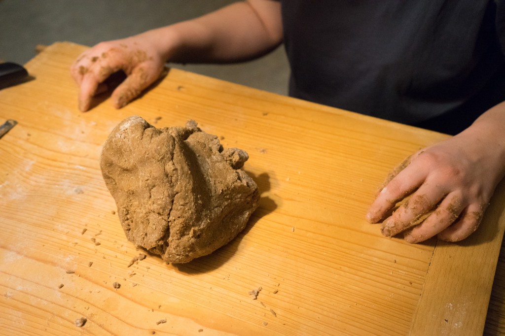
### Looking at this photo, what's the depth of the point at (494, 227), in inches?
26.9in, roughly.

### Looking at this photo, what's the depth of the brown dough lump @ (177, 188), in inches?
25.0in, roughly.

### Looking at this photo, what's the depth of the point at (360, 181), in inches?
28.9in, roughly.

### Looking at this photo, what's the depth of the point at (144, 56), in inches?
34.4in, roughly.

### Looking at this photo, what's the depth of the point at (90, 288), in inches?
25.8in, roughly.

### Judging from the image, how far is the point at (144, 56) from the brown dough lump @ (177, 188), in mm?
It's about 304mm.

